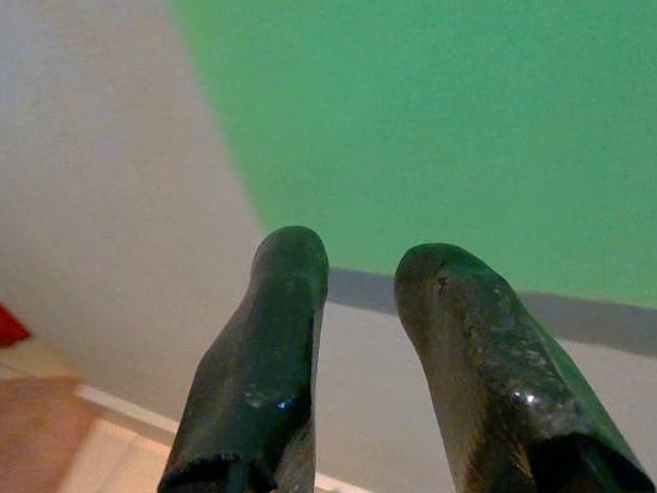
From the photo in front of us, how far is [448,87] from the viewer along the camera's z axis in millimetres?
217

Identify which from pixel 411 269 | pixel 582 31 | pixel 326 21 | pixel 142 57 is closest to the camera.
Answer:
pixel 411 269

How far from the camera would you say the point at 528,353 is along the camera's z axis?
0.061 m

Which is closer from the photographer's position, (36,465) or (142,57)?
(142,57)

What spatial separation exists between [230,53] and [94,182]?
229mm

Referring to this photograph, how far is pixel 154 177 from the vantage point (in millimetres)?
379

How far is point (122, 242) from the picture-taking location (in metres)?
0.477

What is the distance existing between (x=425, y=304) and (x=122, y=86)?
308 millimetres

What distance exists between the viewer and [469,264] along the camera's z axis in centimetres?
8.0

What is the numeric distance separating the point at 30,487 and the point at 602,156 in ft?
3.398

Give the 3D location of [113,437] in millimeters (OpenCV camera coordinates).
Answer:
(-394, 350, 914)

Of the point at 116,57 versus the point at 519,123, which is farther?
the point at 116,57

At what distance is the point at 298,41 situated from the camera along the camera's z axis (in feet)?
0.769

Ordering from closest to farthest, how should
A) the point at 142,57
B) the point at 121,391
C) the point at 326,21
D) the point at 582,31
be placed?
1. the point at 582,31
2. the point at 326,21
3. the point at 142,57
4. the point at 121,391

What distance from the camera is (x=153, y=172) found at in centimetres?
37.6

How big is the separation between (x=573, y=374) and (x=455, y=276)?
0.022 m

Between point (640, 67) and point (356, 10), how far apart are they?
0.371 ft

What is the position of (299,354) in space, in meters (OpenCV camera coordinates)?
(-0.004, 0.013, 0.062)

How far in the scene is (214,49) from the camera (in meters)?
0.263

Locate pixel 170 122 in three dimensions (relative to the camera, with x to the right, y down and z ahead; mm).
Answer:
(-104, -82, 326)

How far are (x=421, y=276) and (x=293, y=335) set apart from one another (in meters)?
0.034

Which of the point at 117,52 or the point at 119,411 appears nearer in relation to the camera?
the point at 117,52

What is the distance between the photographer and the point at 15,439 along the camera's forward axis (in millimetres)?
932
